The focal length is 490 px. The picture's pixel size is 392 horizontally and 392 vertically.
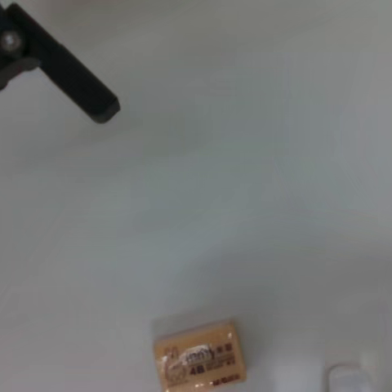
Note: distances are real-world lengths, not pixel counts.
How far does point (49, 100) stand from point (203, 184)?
7.3 cm

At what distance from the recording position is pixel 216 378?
184 mm

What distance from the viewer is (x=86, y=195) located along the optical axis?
20.7 centimetres

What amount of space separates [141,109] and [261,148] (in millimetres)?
53

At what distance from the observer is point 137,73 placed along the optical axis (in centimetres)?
21.3

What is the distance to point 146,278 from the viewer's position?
20.2cm

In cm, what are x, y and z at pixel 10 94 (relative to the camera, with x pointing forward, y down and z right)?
(21.4, -4.2, -7.7)

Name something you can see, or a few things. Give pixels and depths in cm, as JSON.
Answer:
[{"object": "eraser", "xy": [200, 365], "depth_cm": 18.5}]

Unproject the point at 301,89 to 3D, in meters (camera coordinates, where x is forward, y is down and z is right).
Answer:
(0.210, -0.046, 0.045)

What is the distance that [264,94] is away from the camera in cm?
21.0

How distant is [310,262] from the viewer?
200 millimetres

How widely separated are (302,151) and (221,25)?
0.065 m

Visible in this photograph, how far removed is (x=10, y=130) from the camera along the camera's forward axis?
0.212m

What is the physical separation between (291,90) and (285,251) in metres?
0.068

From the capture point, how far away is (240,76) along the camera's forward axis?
211 mm
